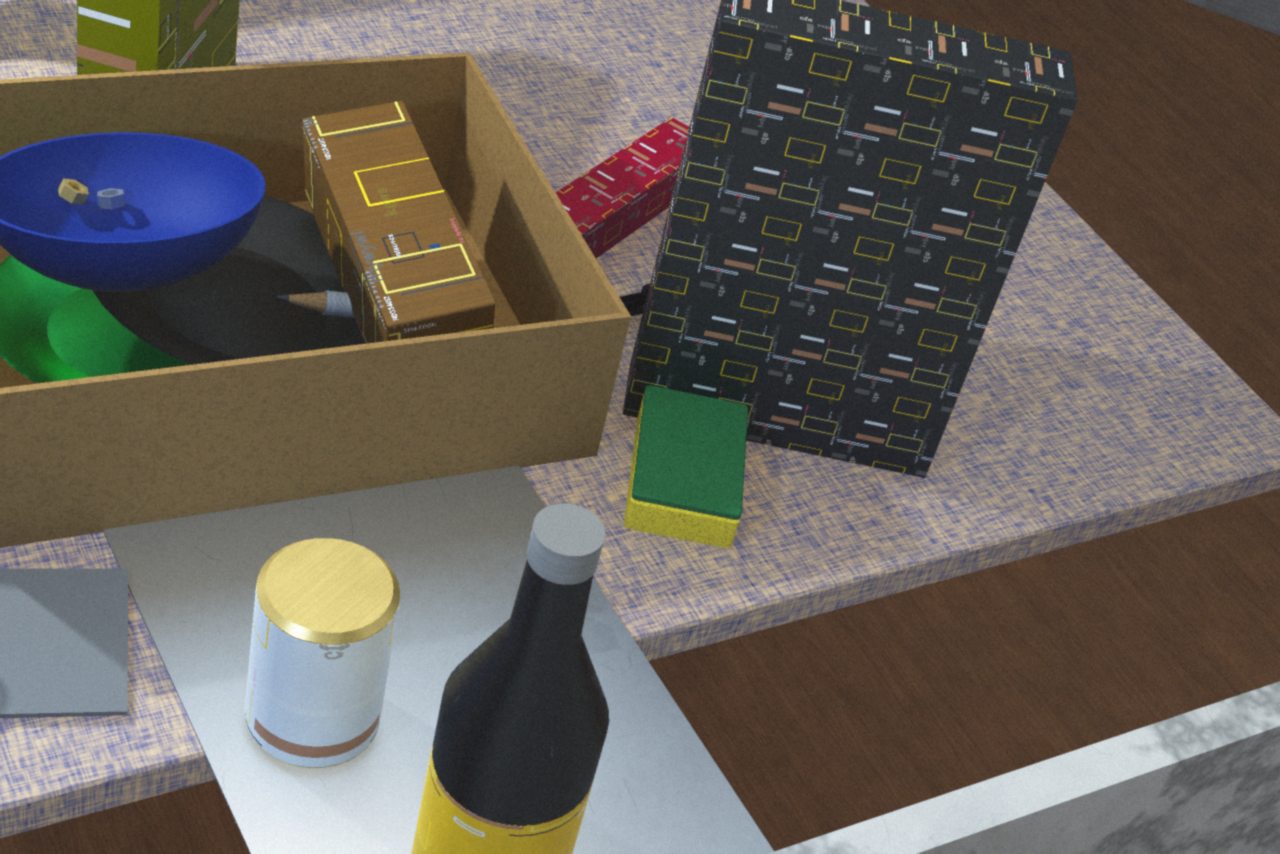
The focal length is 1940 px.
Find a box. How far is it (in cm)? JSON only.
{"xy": [846, 222], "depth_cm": 119.9}
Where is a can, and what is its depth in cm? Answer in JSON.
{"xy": [320, 651], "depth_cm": 98.3}
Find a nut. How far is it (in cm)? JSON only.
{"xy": [73, 191], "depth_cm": 122.9}
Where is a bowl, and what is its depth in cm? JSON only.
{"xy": [153, 208], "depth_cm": 125.9}
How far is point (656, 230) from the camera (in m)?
1.49
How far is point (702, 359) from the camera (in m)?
1.28
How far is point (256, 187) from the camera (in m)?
1.22
